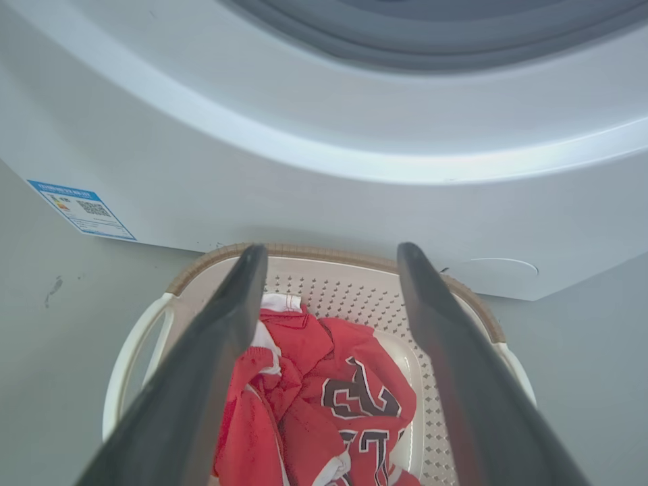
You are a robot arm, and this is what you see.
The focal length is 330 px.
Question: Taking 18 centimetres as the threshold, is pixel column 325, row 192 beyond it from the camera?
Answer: Yes

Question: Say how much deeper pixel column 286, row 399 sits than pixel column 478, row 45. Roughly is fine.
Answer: Pixel column 286, row 399 is more remote from the camera than pixel column 478, row 45 by 15 centimetres.

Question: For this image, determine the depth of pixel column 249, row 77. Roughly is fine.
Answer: Relative to the camera, pixel column 249, row 77 sits at a depth of 21 centimetres.

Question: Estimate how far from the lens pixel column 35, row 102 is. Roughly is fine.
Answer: Pixel column 35, row 102 has a depth from the camera of 23 centimetres.

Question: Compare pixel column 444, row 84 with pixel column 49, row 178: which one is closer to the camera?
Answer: Of pixel column 49, row 178 and pixel column 444, row 84, the one nearer the lens is pixel column 444, row 84.

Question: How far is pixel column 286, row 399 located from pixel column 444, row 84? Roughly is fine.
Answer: The Euclidean distance from pixel column 286, row 399 to pixel column 444, row 84 measures 29 centimetres.

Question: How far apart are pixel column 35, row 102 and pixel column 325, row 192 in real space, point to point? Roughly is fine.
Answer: Going straight from pixel column 35, row 102 to pixel column 325, row 192 covers 21 centimetres.

